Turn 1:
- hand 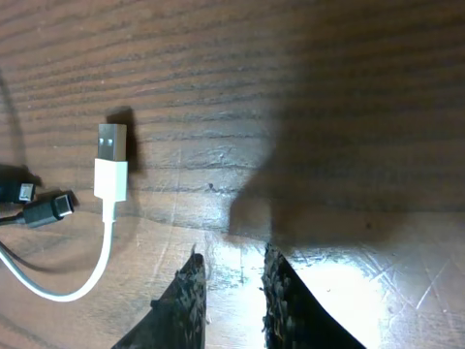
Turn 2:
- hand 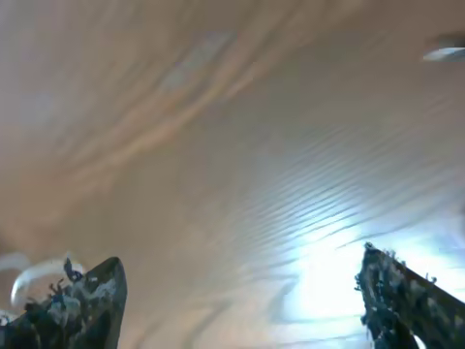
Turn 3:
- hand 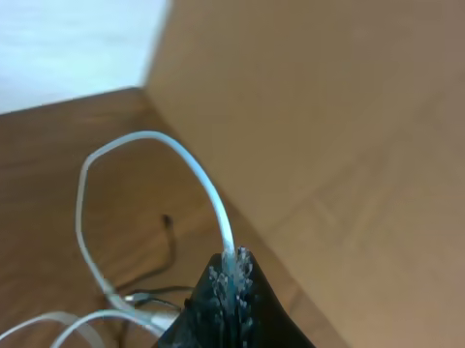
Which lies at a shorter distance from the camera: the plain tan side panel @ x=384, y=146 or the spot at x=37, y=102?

The plain tan side panel @ x=384, y=146.

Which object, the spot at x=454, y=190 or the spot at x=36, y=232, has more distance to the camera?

The spot at x=36, y=232.

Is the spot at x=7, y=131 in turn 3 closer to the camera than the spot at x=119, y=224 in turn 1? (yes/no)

No.

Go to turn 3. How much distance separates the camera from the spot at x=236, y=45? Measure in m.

0.490 metres.

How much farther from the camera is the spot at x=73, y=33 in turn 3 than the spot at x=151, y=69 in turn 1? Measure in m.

0.371 metres.

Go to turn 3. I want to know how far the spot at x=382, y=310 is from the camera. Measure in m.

0.491 metres.

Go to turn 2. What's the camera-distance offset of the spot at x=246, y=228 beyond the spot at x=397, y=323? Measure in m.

0.229 metres.

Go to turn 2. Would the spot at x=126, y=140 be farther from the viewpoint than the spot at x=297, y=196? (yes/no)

Yes.

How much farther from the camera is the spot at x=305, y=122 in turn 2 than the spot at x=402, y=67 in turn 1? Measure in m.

0.179 metres.

